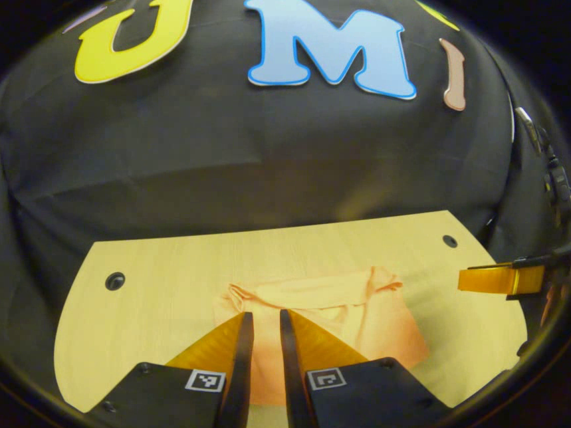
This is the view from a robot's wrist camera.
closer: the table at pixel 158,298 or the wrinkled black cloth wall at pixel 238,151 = table
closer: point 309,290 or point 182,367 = point 182,367
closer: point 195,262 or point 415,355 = point 415,355
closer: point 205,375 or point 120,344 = point 205,375
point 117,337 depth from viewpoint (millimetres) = 229
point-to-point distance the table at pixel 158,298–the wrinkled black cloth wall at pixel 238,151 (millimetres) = 377
